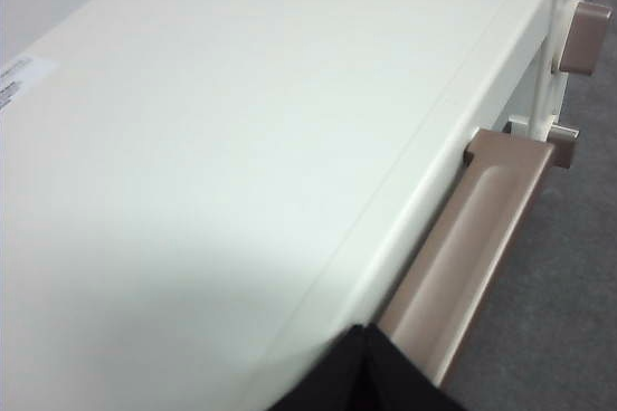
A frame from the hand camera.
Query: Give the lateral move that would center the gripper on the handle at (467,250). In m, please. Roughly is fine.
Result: right by 0.03
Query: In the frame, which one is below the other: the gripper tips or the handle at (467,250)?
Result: the gripper tips
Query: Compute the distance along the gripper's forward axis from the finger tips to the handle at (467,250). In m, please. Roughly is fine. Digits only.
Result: 0.04
